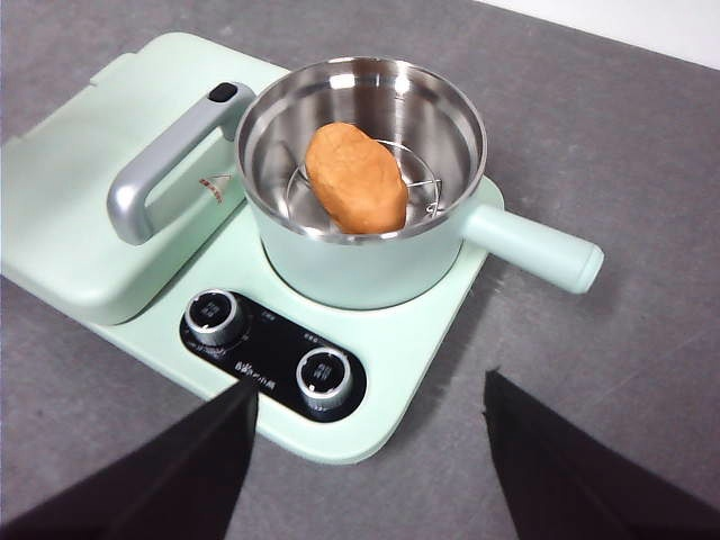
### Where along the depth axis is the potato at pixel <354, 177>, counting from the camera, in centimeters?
About 31 centimeters.

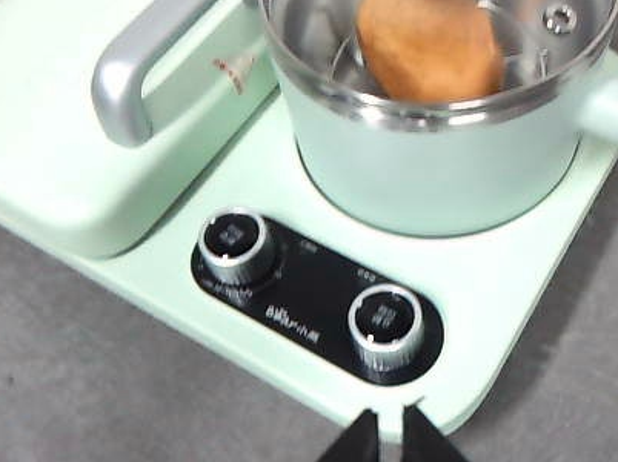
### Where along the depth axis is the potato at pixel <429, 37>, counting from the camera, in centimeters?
About 30 centimeters.

